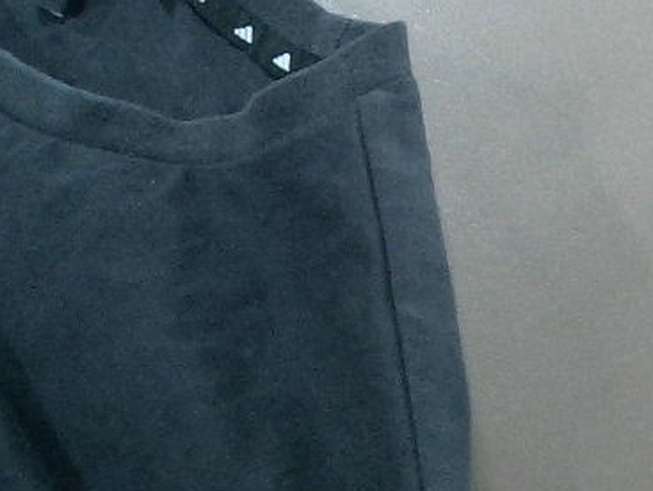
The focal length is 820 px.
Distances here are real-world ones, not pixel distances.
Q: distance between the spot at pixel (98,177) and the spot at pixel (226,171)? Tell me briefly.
approx 1.4 inches

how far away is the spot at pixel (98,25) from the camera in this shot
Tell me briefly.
Roughly 9.7 inches from the viewpoint.

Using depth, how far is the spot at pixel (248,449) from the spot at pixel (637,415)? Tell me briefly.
3.9 inches or so.

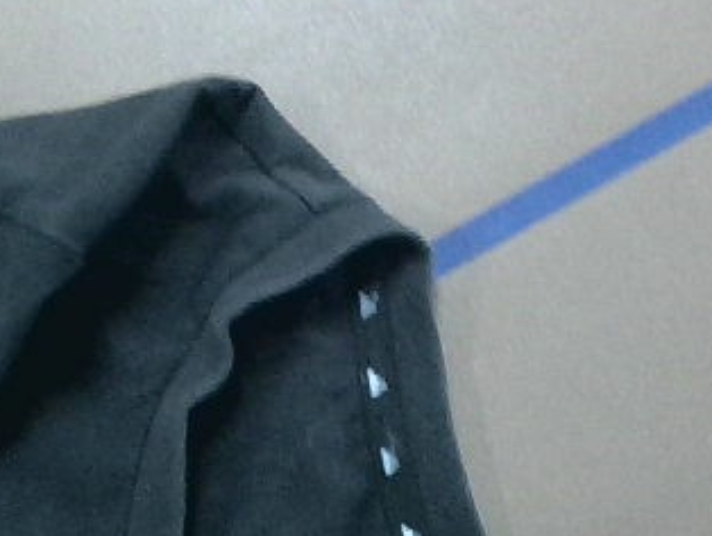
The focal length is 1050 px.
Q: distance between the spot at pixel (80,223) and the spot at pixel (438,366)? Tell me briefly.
approx 3.9 inches

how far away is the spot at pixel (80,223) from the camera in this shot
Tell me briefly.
Roughly 10.6 inches from the viewpoint.

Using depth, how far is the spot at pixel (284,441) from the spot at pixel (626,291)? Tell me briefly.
3.9 inches or so.

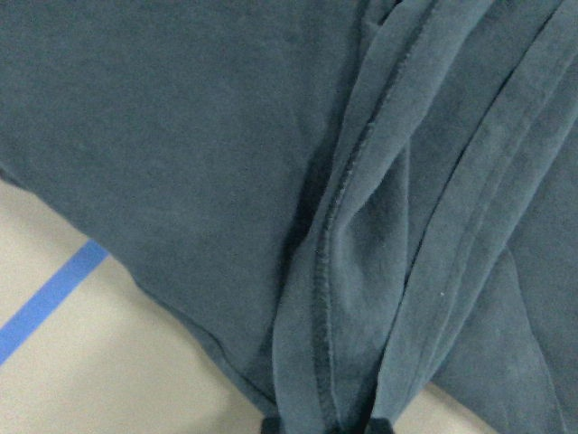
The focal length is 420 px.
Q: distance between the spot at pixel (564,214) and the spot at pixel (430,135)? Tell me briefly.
approx 3.1 inches

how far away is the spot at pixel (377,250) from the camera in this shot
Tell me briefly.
Roughly 6.4 inches from the viewpoint.

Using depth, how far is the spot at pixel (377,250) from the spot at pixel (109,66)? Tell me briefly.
5.0 inches or so.

